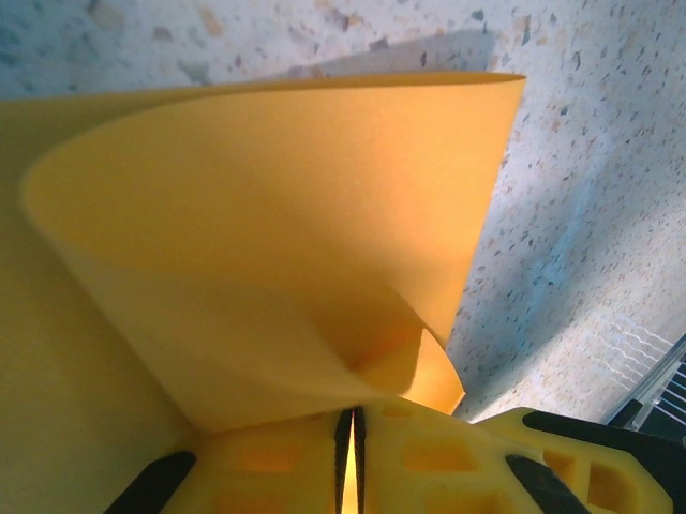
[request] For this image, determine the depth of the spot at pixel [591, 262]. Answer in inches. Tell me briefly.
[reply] Close to 6.1 in.
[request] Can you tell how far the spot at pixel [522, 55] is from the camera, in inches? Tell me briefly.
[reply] The spot at pixel [522, 55] sits about 3.0 in away.
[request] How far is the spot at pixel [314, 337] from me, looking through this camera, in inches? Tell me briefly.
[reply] About 3.0 in from the camera.
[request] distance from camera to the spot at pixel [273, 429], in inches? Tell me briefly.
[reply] Looks like 2.8 in.
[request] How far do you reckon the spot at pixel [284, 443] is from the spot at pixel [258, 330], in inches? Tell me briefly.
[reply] About 0.7 in, straight-line.
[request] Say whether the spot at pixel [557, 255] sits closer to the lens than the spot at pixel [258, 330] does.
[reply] Nope
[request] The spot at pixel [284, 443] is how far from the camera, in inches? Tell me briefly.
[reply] The spot at pixel [284, 443] sits about 2.6 in away.
